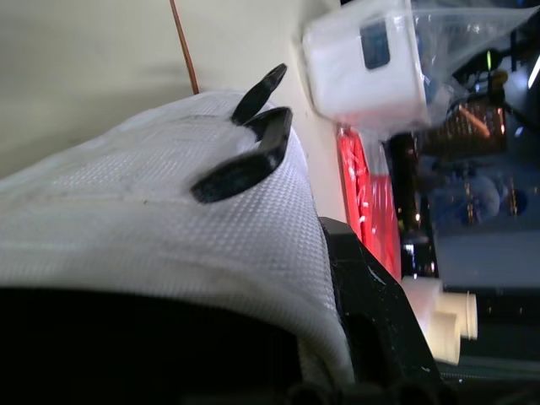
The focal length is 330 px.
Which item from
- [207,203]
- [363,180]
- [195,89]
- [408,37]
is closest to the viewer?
[207,203]

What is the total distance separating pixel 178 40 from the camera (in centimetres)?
11.3

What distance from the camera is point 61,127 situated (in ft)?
0.241

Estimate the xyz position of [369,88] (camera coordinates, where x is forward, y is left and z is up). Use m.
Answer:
(0.204, -0.061, 0.072)

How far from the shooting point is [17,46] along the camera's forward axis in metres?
0.070

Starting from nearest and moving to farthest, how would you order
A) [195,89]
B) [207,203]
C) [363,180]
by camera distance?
1. [207,203]
2. [195,89]
3. [363,180]

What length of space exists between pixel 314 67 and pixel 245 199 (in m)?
0.180

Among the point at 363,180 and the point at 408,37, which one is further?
the point at 363,180

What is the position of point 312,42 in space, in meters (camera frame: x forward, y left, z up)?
(0.204, -0.026, 0.100)

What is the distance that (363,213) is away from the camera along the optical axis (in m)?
0.262

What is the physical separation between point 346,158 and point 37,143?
0.221 metres

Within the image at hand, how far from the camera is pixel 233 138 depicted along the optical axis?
0.224ft

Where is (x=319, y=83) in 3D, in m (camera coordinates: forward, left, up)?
(0.211, -0.031, 0.077)

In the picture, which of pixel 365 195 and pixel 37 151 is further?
pixel 365 195

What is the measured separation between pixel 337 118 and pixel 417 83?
5.8 centimetres

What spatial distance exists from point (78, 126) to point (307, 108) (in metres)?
0.161

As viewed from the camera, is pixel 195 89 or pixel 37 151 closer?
pixel 37 151

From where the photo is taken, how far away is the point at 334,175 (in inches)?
9.83

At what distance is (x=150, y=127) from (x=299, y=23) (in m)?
0.174

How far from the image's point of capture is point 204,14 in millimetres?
127

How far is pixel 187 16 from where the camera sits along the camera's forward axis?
0.388ft

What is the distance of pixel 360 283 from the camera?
60mm
